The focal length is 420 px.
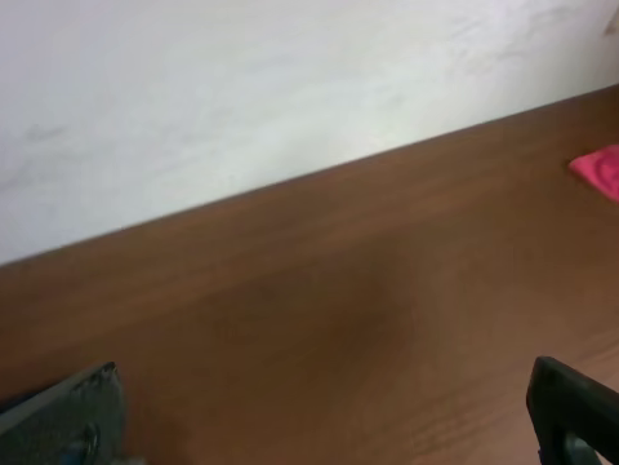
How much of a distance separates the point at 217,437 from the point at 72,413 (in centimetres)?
38.8

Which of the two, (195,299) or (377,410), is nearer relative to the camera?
(377,410)

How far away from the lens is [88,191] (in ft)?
1.74

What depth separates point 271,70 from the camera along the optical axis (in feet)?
1.65

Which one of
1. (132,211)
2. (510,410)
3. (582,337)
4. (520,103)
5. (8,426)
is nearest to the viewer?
(8,426)

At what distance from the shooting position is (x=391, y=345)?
0.48 metres

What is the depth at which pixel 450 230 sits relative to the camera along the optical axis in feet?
1.94

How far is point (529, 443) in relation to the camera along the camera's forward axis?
0.42m

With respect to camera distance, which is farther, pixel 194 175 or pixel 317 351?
pixel 194 175

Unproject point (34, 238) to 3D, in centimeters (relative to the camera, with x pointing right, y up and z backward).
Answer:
(-35.1, -0.7, -54.7)

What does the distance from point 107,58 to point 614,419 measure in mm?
484

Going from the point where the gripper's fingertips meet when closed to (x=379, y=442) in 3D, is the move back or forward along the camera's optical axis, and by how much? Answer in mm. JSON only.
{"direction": "forward", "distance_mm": 324}

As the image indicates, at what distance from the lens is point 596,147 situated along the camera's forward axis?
70.7cm

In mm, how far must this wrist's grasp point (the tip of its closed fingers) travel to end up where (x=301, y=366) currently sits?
392

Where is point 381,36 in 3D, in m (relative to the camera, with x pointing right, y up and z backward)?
(0.092, 0.250, -0.530)

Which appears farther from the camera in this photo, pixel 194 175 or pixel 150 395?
pixel 194 175

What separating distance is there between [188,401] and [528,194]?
1.834 feet

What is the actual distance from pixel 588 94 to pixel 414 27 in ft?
1.65

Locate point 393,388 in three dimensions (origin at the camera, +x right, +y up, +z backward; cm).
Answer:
(9.3, -17.0, -45.4)

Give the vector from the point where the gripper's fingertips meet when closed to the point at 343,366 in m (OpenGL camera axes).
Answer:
(0.035, -0.116, -0.374)

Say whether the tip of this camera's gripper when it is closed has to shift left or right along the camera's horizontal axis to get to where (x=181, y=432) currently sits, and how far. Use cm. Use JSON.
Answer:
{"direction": "left", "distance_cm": 13.3}

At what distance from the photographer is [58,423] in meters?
0.07

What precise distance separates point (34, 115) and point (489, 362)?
1.831 ft

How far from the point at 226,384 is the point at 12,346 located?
25.0 cm

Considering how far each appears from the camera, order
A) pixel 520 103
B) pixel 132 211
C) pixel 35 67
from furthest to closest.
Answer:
1. pixel 520 103
2. pixel 132 211
3. pixel 35 67

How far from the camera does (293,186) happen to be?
0.64 m

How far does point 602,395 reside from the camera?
0.07 metres
